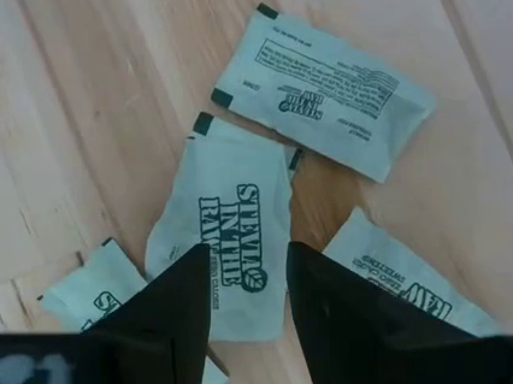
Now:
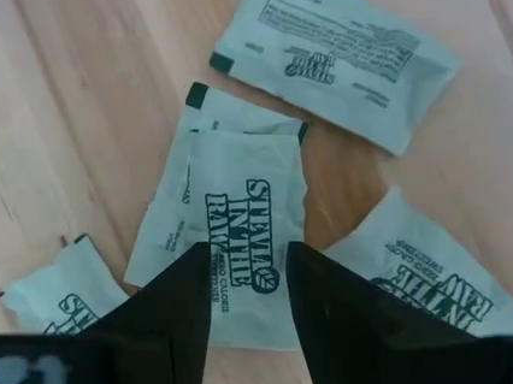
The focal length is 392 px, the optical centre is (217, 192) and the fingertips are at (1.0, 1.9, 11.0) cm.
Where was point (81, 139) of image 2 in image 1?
[94, 162]
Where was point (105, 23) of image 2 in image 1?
[116, 60]
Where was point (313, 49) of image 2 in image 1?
[304, 88]
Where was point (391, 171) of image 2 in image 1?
[374, 198]
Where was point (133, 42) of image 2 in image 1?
[142, 79]
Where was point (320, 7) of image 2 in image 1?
[311, 50]
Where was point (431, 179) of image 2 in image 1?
[407, 205]
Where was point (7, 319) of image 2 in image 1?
[28, 324]
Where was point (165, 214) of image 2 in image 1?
[170, 230]
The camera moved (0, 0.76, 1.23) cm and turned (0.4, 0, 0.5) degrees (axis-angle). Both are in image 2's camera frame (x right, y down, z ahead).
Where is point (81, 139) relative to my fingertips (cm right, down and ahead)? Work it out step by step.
Same point in image 1: (94, 162)
Lens distortion: small
Without the rotation = (94, 162) rotated by (-0.4, 0, -0.5) degrees = (94, 166)
Shift in y = 166 - 139 = 27 px
Pixels from centre = 166 - 192 = -26 px
Depth = (focal length * move down - pixels from centre * move ahead) / shift = (392 * 0.76 - (-26) * 1.23) / 27 = (297.92 - (-31.98)) / 27 = 329.9 / 27 = 12.2 cm
Right of the camera = (x - centre x) * depth / focal length = (81 - 217) * 12.2 / 392 = -4.2 cm
Down from the camera = (y - centre y) * depth / focal length = (139 - 192) * 12.2 / 392 = -1.6 cm
From the fingertips = (right, down, depth) - fingertips = (-4.2, -1.6, 12.2) - (1.0, 1.9, 11.0) = (-5.2, -3.5, 1.2) cm
Between the fingers? no
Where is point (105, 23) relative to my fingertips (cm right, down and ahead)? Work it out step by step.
Same point in image 1: (116, 60)
Lens distortion: small
Without the rotation = (116, 60) rotated by (-0.4, 0, -0.5) degrees = (115, 64)
Shift in y = 64 - 23 = 41 px
Pixels from centre = 64 - 192 = -128 px
Depth = (focal length * move down - pixels from centre * move ahead) / shift = (392 * 0.76 - (-128) * 1.23) / 41 = (297.92 - (-157.44)) / 41 = 455.36 / 41 = 11.1 cm
Right of the camera = (x - centre x) * depth / focal length = (105 - 217) * 11.1 / 392 = -3.2 cm
Down from the camera = (y - centre y) * depth / focal length = (23 - 192) * 11.1 / 392 = -4.8 cm
From the fingertips = (right, down, depth) - fingertips = (-3.2, -4.8, 11.1) - (1.0, 1.9, 11.0) = (-4.2, -6.7, 0.1) cm
Between the fingers? no
